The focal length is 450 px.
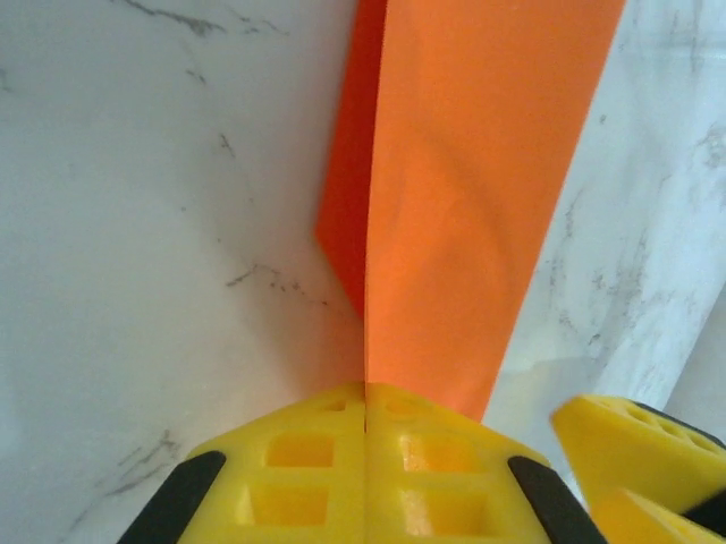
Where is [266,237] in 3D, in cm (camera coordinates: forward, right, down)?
(7.8, -1.7, -0.6)

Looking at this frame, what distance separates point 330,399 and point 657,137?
7.79 inches

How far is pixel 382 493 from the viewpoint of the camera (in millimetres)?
54

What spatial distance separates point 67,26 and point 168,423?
61 millimetres

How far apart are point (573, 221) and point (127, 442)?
15.6cm

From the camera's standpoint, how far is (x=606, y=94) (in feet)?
0.48

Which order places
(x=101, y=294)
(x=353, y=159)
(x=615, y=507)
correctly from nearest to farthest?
(x=101, y=294), (x=353, y=159), (x=615, y=507)

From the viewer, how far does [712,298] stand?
1.660 ft

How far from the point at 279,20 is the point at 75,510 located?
8.4 cm

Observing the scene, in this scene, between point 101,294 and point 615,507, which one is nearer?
point 101,294

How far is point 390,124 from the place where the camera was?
0.288ft

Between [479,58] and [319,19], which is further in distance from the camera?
[479,58]

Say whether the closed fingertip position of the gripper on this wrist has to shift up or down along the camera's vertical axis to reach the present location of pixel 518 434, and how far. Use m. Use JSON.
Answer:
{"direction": "down", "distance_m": 0.047}

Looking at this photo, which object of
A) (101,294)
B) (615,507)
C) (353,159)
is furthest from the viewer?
(615,507)

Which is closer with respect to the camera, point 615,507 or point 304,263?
point 304,263

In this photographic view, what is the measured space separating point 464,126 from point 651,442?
0.442 ft

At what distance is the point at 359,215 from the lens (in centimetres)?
9.0

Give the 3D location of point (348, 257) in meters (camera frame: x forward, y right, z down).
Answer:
(0.092, -0.003, -0.003)

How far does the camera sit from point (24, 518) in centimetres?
6.6

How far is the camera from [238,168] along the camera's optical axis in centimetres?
7.0

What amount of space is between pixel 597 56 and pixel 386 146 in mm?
88

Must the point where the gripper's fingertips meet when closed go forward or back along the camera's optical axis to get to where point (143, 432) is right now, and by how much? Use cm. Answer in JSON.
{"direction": "back", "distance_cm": 2.1}

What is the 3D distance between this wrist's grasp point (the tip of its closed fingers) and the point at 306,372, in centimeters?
1.5

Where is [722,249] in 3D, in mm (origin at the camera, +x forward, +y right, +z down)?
(430, 353, -20)

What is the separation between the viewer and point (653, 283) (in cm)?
28.5

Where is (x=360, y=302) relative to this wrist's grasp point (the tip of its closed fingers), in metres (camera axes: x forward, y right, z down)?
(0.004, -0.001, -0.023)

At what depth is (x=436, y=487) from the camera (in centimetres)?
5.6
